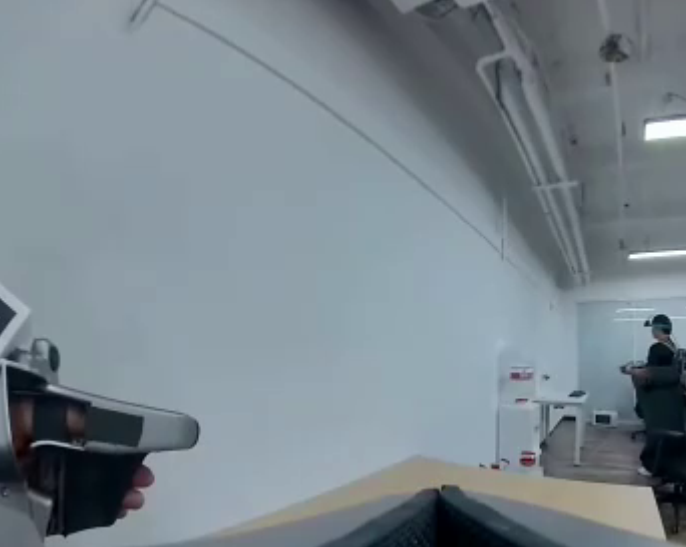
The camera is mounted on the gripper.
Input: Where along the depth axis is point (307, 379), counting from the camera? Measure in feet.
Output: 3.0 ft
Input: What distance is there between point (307, 379) and point (233, 415)? Measure in feet.
Output: 0.8 ft
Input: From where this photo was taken, how far away is point (352, 417)? Measure in feet.
Output: 3.3 ft
Input: Determine whether point (233, 415) or point (592, 317) is closer to the camera.
Output: point (233, 415)
Input: What's the depth to point (618, 163)? Measure in feet.
Output: 6.0 ft
Input: which is nearer, point (360, 61) or point (650, 279)
Output: point (360, 61)
Input: Please compute the straight-line distance between point (352, 417) and point (592, 317). Measure in feet.
Output: 15.7 ft
